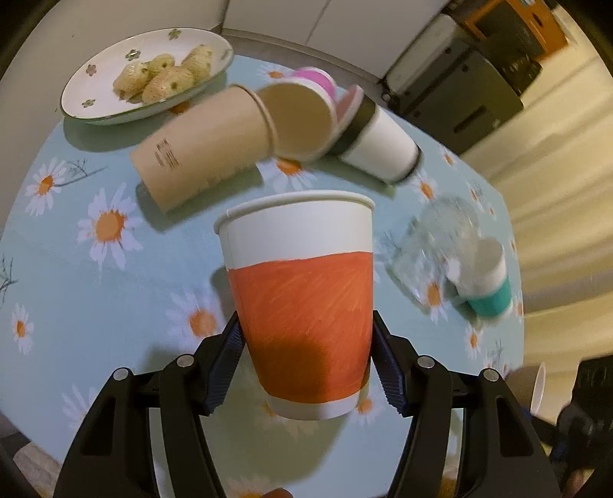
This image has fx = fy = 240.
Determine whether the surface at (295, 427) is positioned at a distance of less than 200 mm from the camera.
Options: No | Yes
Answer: Yes
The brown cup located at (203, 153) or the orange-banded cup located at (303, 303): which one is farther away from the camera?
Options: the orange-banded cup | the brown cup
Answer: the brown cup
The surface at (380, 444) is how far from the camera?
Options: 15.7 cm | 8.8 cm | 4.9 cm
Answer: 15.7 cm
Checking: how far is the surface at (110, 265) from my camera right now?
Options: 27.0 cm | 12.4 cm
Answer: 12.4 cm
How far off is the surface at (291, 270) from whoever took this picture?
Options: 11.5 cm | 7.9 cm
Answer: 7.9 cm
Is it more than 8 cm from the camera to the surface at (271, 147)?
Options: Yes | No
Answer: Yes
